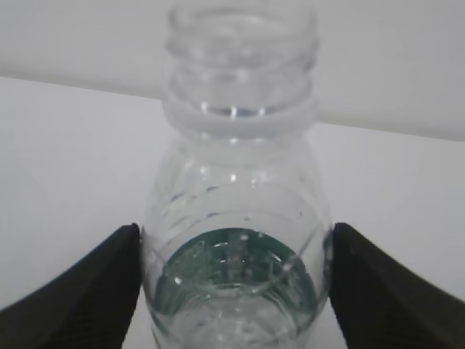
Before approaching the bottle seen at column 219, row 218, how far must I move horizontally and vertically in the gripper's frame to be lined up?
0.7 centimetres to the left; 8.4 centimetres down.
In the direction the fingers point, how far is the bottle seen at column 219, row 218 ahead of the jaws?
Roughly 13.8 centimetres.
